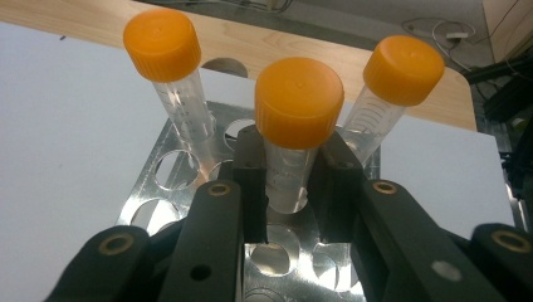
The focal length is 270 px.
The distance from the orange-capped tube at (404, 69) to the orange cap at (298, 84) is 4 cm.
